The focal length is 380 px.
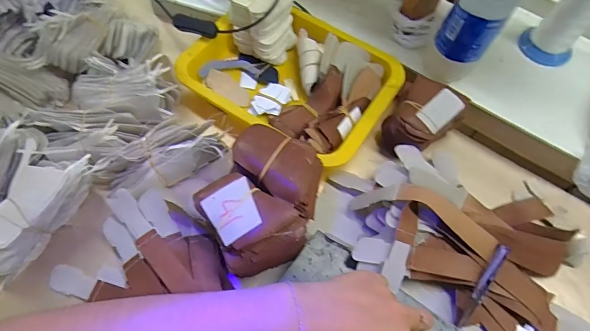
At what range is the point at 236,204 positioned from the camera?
35.9 centimetres

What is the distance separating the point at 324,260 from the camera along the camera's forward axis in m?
0.405

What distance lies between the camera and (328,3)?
0.571 metres

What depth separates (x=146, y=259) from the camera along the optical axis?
0.389 meters

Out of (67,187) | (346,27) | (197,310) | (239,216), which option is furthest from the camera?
(346,27)

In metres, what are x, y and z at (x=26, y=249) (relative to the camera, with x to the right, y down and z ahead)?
(-0.272, 0.085, 0.380)

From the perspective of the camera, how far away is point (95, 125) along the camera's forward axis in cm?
42.6

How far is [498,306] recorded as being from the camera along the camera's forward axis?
40.2cm

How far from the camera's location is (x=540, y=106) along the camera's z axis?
1.655ft

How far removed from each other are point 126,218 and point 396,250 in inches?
11.00

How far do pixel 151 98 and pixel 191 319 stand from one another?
0.985ft

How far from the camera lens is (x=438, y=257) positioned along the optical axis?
40.0 cm

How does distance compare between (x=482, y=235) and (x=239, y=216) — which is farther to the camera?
(x=482, y=235)

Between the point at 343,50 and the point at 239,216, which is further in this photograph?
the point at 343,50

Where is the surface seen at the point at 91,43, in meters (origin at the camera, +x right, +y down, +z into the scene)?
(-0.255, -0.152, 0.472)

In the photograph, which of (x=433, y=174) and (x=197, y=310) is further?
(x=433, y=174)

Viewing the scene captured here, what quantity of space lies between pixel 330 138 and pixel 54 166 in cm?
30.7

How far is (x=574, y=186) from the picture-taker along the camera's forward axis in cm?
47.5

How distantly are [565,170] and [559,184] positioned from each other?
0.78 inches

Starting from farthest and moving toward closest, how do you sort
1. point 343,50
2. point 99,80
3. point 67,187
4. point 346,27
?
point 346,27 > point 343,50 > point 99,80 > point 67,187

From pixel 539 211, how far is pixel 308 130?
0.262 m

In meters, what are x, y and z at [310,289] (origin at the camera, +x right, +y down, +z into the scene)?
(0.011, 0.091, 0.283)

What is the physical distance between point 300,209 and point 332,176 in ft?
0.346
